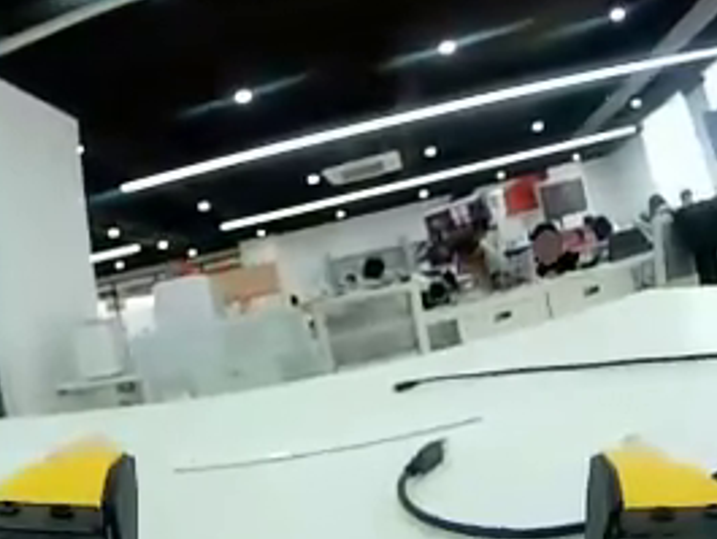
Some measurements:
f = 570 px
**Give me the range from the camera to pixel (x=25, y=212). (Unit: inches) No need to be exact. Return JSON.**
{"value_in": 114}

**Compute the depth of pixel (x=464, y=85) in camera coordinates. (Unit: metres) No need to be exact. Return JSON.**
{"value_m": 5.41}

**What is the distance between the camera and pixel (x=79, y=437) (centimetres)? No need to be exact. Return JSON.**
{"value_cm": 81}

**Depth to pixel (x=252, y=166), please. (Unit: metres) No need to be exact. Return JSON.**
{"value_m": 5.31}

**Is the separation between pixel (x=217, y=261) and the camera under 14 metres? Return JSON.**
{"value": true}

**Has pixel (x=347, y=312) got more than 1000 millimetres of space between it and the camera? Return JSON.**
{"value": true}

